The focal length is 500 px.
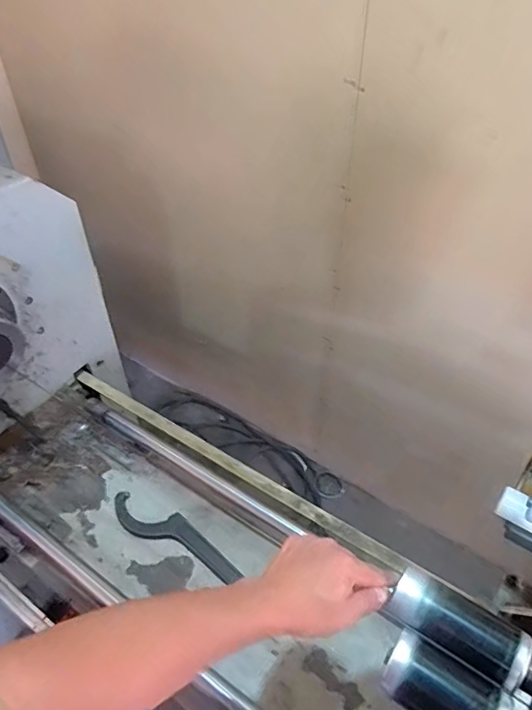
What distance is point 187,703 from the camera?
65.4 centimetres

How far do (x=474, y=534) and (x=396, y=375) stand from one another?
524 millimetres

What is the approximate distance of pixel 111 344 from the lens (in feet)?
3.598

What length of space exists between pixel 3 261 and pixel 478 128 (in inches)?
32.07

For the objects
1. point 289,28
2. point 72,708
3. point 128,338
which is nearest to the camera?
point 72,708

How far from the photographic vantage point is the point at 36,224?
0.825 metres

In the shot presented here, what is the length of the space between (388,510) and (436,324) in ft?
2.108

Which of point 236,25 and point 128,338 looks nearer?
point 236,25

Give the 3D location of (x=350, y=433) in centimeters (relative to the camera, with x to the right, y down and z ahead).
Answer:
(26.7, 24.7, 157.2)

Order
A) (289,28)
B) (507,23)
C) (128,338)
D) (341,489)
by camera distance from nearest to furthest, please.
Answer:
(507,23) < (289,28) < (341,489) < (128,338)

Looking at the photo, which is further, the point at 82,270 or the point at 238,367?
the point at 238,367

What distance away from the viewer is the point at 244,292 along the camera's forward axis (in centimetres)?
158.5

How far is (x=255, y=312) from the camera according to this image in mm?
1574

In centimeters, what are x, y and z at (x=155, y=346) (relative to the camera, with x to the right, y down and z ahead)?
(-38.6, -3.0, 175.2)

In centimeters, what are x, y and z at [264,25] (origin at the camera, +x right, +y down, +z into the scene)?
(-0.3, -82.6, 125.5)

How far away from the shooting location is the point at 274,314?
1.530 meters

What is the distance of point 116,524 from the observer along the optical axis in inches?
32.49

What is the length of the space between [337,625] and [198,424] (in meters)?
1.399

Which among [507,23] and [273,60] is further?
[273,60]

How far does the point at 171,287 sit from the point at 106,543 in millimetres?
992

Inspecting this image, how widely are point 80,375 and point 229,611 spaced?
76.1 centimetres

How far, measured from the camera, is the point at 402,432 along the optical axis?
1.519 m

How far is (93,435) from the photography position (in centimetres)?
94.2
